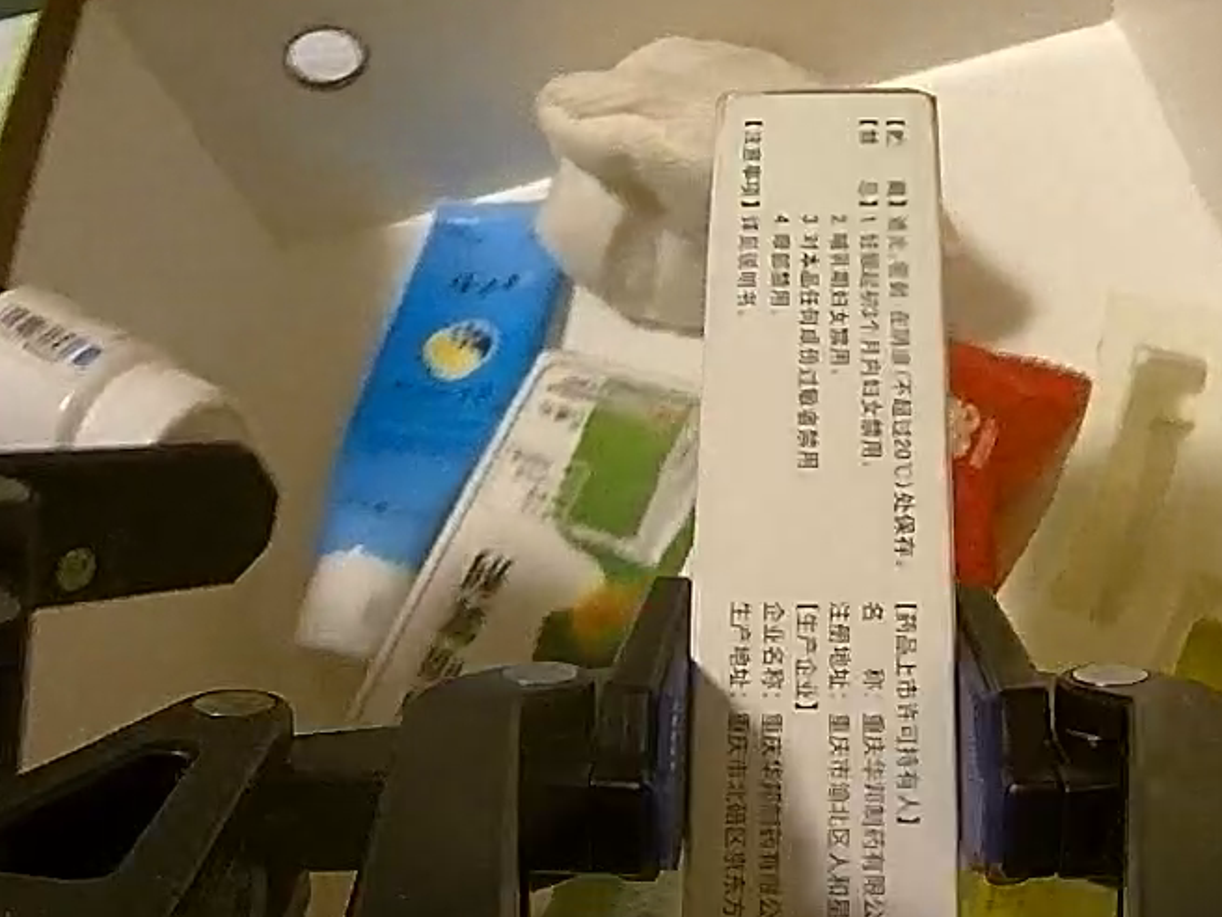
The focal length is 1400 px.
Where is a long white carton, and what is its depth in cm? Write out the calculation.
Pixel: (824, 543)
Edge pixels: (695, 545), (949, 545)
Apparent size = 949 - 695 = 254 px
Real size ≈ 2.3 cm
Depth = focal length · real size / apparent size = 1400 · 2.3 / 254 = 12.7 cm
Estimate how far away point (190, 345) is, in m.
0.302
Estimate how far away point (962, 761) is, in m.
0.113
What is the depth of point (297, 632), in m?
0.264
